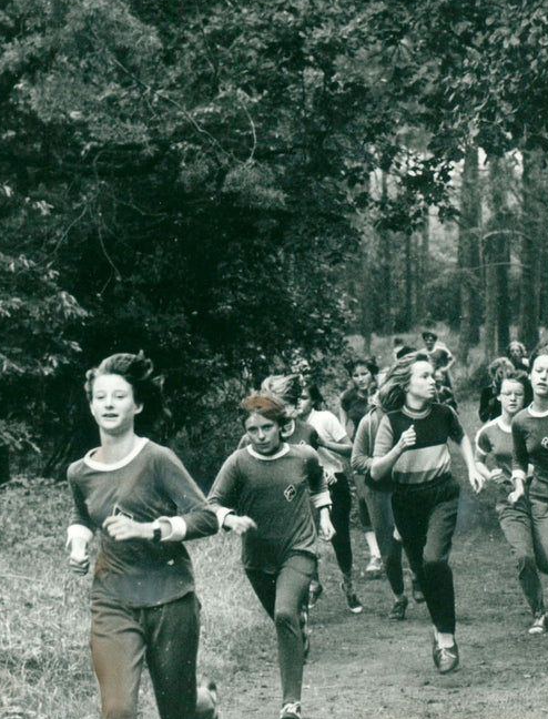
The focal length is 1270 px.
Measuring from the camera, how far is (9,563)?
313 inches

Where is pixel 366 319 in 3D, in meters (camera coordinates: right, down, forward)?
(0.98, -0.43, 13.44)

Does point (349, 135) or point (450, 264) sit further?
point (450, 264)

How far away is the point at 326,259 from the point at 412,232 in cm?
151

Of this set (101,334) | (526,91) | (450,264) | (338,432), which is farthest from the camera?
(450,264)

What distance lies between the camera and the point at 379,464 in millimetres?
8867

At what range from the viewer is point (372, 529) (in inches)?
513

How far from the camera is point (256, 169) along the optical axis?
341 inches

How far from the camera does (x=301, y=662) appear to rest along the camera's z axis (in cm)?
750

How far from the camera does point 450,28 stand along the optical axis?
363 inches

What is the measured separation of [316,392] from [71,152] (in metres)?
3.92

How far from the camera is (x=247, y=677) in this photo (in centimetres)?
806

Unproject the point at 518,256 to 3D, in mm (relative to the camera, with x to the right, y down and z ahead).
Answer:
(2859, -1200, 14739)

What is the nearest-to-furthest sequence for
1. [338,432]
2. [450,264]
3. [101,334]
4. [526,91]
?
1. [101,334]
2. [526,91]
3. [338,432]
4. [450,264]

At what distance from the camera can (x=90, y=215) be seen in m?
8.50

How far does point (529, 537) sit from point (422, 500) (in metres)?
1.18

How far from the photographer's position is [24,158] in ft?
28.2

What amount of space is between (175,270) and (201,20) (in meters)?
1.81

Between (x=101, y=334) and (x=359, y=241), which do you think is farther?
(x=359, y=241)

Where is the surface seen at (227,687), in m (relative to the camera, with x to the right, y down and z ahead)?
(-0.28, 2.02, 7.88)

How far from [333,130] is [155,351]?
3.03 metres

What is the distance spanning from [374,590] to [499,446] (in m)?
2.34
